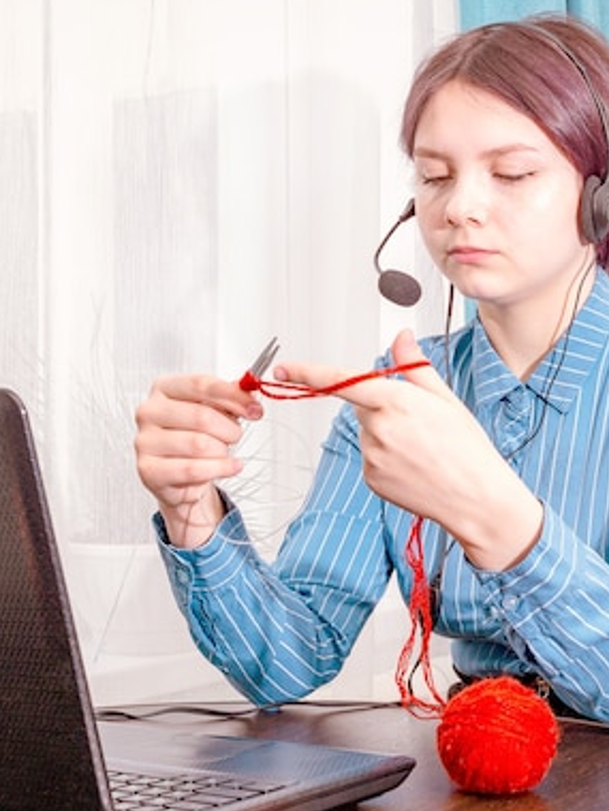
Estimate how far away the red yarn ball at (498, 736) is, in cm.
93.5
